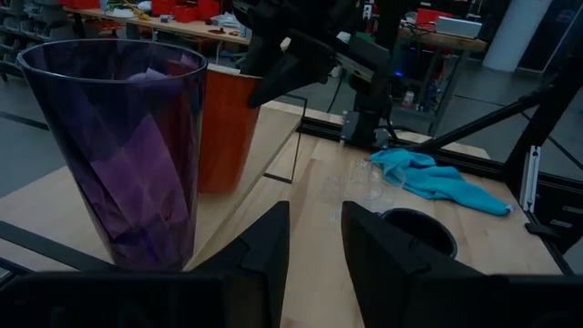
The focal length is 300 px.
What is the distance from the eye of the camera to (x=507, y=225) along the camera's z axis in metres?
0.604

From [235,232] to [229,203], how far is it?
184 millimetres

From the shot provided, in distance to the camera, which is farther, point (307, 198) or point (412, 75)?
point (412, 75)

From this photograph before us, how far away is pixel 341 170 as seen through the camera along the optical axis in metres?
0.693

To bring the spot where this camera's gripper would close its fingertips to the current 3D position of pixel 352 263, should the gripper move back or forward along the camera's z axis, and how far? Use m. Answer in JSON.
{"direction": "back", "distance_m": 0.018}

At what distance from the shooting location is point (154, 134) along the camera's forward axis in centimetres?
16.3

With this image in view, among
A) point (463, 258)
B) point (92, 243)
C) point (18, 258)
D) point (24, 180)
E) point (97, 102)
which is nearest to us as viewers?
point (97, 102)

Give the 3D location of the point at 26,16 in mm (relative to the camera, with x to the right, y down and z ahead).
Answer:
(-2362, -1325, 2591)

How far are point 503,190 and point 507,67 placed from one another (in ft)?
19.446

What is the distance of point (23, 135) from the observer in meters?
2.181

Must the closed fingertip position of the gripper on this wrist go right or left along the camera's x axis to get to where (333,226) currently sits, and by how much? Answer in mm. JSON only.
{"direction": "right", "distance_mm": 62}

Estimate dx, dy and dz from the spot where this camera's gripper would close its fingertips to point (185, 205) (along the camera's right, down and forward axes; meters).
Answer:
(-0.086, 0.008, 0.098)

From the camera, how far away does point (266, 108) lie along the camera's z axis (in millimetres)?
559

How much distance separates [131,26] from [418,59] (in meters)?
2.945

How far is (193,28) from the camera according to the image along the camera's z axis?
2354mm

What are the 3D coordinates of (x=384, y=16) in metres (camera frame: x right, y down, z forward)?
(0.174, -0.286, 0.559)

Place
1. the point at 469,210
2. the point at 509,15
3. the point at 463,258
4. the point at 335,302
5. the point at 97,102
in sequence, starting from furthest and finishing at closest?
the point at 509,15, the point at 469,210, the point at 463,258, the point at 335,302, the point at 97,102

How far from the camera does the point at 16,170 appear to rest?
1.838 meters

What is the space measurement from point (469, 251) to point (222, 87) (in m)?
0.515

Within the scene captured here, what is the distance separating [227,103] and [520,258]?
0.584 m

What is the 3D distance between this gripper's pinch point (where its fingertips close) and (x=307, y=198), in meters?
0.482

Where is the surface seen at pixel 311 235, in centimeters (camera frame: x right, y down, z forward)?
(3.1, 11.7, 50.3)

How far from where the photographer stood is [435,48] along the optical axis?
3.132 metres

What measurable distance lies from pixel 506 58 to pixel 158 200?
21.787ft

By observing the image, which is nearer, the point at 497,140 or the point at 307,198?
the point at 307,198

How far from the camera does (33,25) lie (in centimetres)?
261.6

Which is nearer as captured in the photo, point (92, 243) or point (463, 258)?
point (92, 243)
